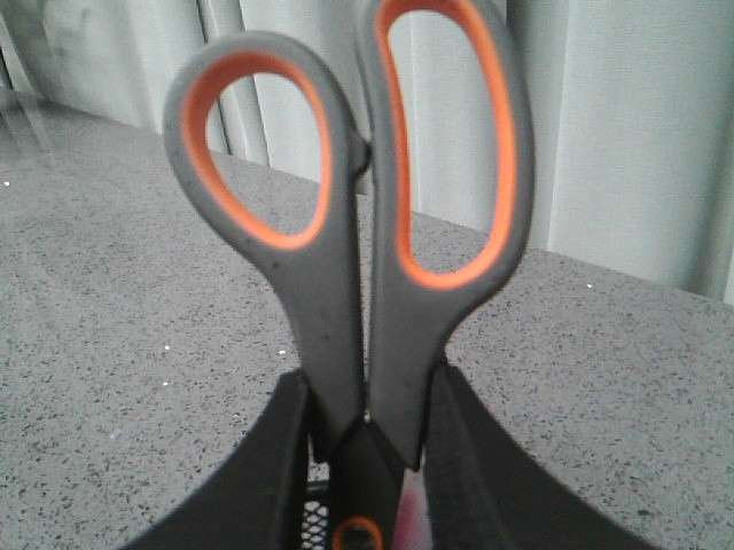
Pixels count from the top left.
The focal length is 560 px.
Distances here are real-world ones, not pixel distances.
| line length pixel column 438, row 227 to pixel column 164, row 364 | 0.23 metres |
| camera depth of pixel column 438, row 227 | 0.46 metres |
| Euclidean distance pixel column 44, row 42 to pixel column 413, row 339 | 0.88 metres |
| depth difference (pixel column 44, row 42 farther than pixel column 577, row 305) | 0.44 metres |
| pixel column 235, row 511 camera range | 0.07 metres |
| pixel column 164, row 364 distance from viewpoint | 0.33 metres |
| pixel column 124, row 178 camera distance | 0.59 metres |
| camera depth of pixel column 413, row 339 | 0.12 metres |
